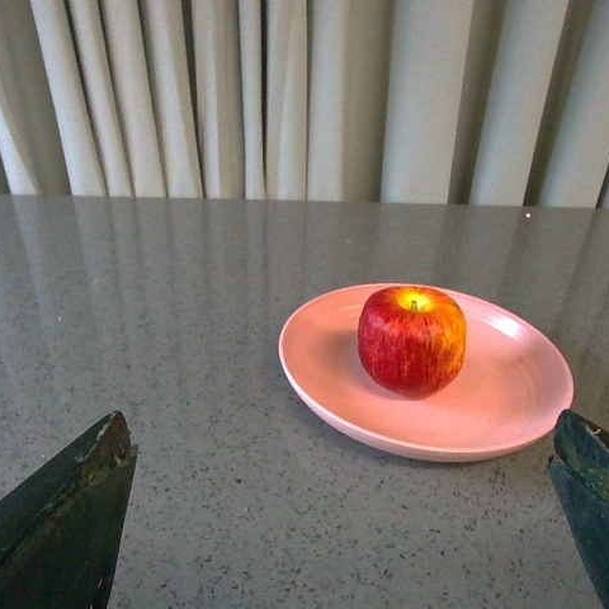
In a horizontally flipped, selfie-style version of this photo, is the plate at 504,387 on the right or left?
Left
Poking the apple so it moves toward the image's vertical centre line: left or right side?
Right
